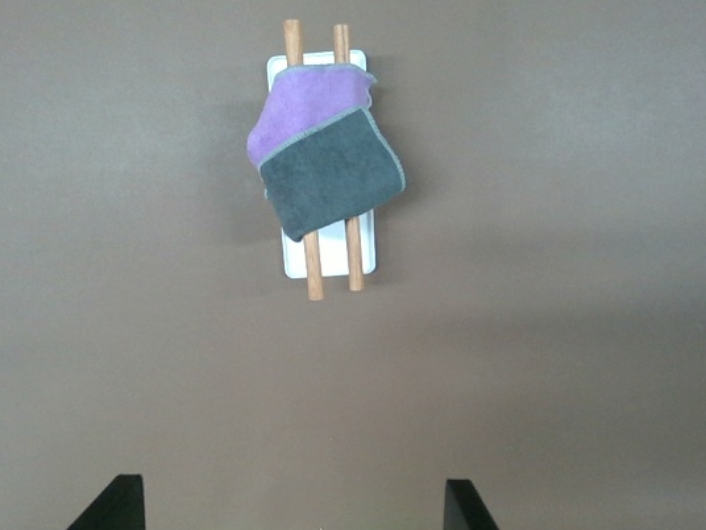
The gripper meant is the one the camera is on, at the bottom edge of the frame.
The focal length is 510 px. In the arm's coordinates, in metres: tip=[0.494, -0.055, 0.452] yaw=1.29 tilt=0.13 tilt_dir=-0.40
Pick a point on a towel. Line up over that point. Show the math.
Towel: pixel (325, 161)
Where the gripper would land: (325, 284)
Gap right in the image: about 0.007 m
Gap up in the image: about 0.130 m
Image right, in the arm's axes = (cos(yaw), sin(yaw)) = (cos(1.29), sin(1.29)) = (0.277, 0.961)
Image up, in the arm's axes = (-sin(yaw), cos(yaw)) = (-0.961, 0.277)
Move = gap right * image right + gap up * image up = 0.007 * (0.277, 0.961) + 0.130 * (-0.961, 0.277) = (-0.123, 0.043) m
New position = tip + move = (0.494, -0.055) + (-0.123, 0.043) = (0.371, -0.012) m
Length of the move = sqrt((-0.123)^2 + 0.043^2) = 0.130 m
Lined up already (within 0.02 m)? 0.130 >= 0.02, so no
